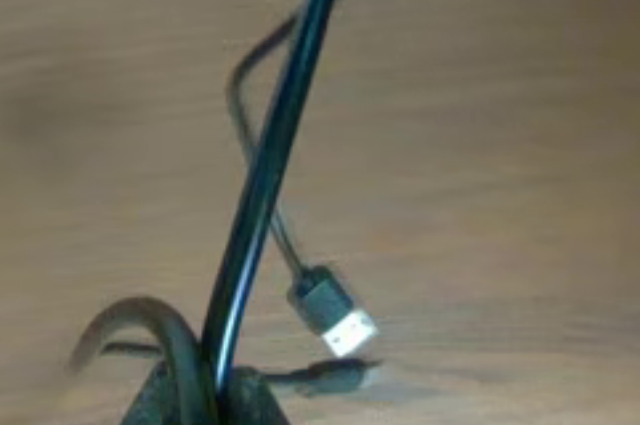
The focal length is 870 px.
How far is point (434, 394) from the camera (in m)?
0.385
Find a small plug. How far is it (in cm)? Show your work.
Location: (320, 301)
Opposite edges: (301, 273), (358, 346)
Size in pixels = √((358 − 301)² + (346 − 273)²) = 93 px
Real size ≈ 4.1 cm
Depth = focal length × real size / size in pixels = 870 × 4.1 / 93 = 38.4 cm
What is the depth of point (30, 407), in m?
0.365
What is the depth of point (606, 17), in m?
0.459
